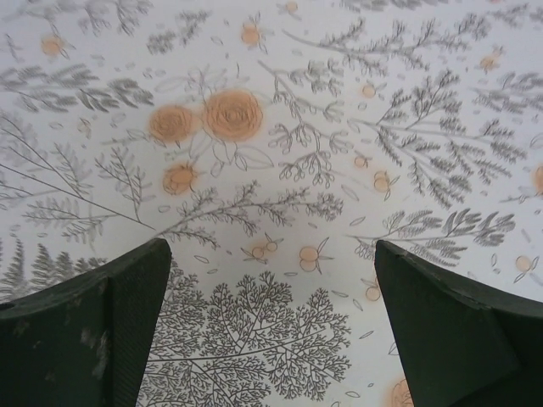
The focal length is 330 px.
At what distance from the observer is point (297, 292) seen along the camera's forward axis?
0.19 meters

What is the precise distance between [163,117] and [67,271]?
0.11m

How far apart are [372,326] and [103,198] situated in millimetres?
179

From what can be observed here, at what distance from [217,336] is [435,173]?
0.17 meters

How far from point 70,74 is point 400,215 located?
0.24 meters

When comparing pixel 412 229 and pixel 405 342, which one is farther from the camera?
pixel 412 229

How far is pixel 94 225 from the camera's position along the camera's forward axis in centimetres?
19.9

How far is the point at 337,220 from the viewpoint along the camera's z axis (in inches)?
8.16

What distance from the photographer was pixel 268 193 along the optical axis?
8.26 inches

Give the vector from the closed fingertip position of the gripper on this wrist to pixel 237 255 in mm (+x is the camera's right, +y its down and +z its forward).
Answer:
(-19, 12, 49)

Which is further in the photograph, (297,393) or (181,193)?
(181,193)

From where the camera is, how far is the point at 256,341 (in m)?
0.19

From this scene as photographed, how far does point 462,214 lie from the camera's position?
212 mm

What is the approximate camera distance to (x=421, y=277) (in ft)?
0.33

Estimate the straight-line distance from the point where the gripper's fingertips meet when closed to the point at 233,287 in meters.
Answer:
0.06

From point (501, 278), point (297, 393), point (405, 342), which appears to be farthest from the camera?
point (501, 278)

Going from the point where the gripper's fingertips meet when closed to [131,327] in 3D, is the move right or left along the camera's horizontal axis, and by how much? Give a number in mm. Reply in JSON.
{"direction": "left", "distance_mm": 47}

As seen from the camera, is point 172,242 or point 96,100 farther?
point 96,100

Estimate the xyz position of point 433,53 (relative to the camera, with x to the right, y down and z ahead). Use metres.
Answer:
(0.124, -0.112, 0.246)

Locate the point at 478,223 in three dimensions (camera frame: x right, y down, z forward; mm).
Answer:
(135, 12, 211)

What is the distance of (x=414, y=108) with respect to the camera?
0.762ft

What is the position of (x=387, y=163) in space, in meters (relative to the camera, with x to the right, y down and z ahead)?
(0.079, -0.027, 0.220)

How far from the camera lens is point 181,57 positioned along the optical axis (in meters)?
0.23

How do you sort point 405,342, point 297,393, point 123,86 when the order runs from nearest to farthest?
1. point 405,342
2. point 297,393
3. point 123,86

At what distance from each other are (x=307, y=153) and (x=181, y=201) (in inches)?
3.42

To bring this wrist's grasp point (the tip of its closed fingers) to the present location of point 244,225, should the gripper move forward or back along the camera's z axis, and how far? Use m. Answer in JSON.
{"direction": "forward", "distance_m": 0.054}

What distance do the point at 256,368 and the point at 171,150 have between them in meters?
0.14
